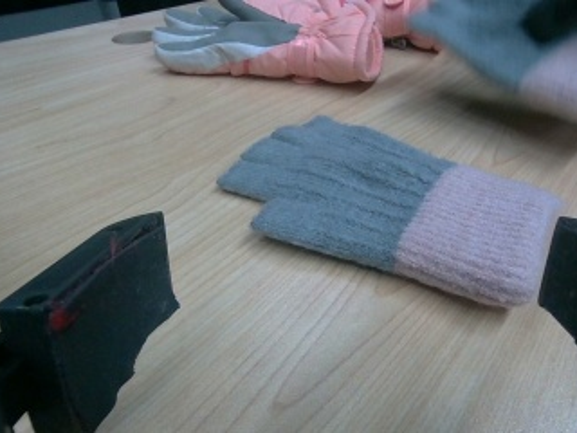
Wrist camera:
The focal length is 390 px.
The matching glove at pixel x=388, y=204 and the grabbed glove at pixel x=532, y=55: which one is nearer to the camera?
Going with the matching glove.
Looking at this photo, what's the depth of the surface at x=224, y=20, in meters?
Roughly 0.358 m.
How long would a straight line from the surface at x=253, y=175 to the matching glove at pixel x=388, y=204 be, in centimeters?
I get 7.3 cm.
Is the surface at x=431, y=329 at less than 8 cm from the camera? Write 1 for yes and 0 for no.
0
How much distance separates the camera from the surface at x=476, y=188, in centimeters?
Maybe 17.8 cm.
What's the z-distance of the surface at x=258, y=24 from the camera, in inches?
Looks like 12.8 in.
